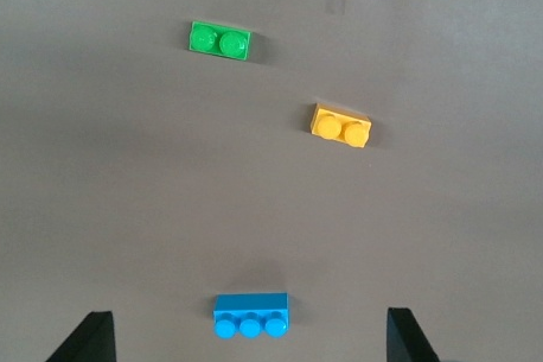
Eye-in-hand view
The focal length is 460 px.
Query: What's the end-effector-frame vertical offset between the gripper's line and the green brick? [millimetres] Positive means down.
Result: -144
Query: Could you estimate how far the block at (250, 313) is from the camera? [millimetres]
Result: 580
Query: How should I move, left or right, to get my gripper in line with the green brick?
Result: left
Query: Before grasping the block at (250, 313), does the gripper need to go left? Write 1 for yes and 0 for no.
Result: 1
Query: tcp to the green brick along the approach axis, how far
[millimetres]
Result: 333
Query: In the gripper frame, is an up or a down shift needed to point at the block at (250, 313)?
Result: down
